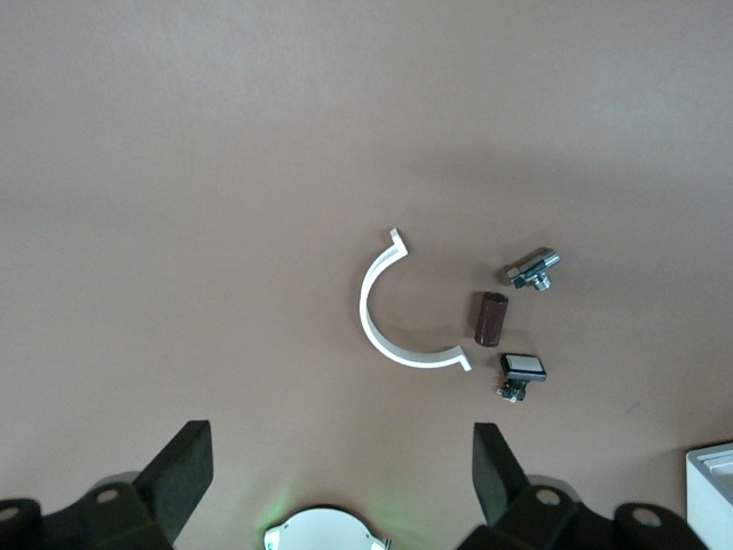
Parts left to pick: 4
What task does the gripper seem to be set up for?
Picking up small parts
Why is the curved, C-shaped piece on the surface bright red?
The curved piece is not red; it is white.
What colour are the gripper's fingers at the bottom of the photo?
Black
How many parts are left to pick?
There are 4 parts left to pick.
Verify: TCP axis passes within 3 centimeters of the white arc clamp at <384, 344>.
nope
